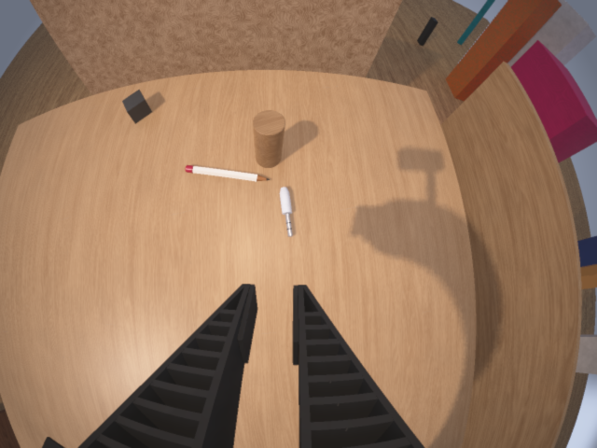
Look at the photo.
[request] Can you tell how far the cylinder at 269,137 is from the camera? Round it.
[reply] 25 cm
[request] Estimate depth: the pencil at 224,173. Round it.
[reply] 30 cm
[request] How far away from the viewer does the cube at 136,106 sit? Round it.
[reply] 29 cm
[request] Where along the depth axis is the plug at 286,208, counting from the camera? Round it.
[reply] 30 cm
[request] Compared with the point at 131,3, is the point at 60,198 closer to the camera?
[reply] yes
[request] the depth at the point at 341,4? Round it.
[reply] 45 cm
[request] If I'm looking through this camera, how far away is the point at 212,205? Round it.
[reply] 30 cm
